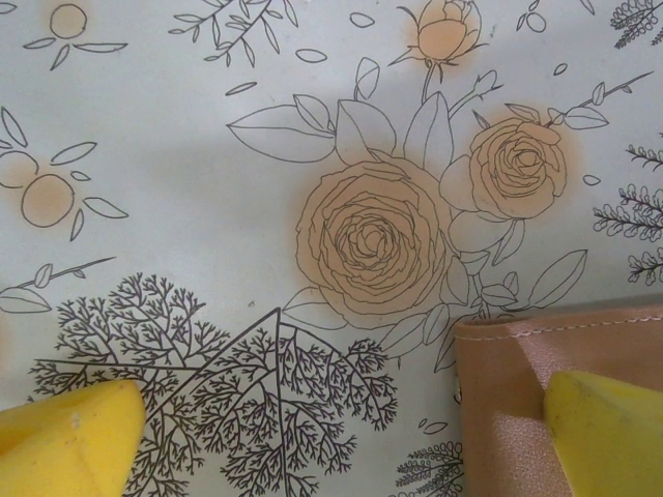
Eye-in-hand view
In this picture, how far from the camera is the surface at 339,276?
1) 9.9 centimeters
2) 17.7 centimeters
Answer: 1
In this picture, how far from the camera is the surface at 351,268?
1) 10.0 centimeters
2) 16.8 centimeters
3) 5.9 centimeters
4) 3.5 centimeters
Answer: 1
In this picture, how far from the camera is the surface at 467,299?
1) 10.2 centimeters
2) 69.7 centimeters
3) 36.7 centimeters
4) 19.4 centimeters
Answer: 1
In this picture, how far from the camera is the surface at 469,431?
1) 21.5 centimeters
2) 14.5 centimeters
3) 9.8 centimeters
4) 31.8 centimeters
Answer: 3
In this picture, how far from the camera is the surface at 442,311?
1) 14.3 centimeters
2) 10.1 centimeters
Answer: 2
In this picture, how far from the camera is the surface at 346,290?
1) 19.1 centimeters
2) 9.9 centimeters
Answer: 2
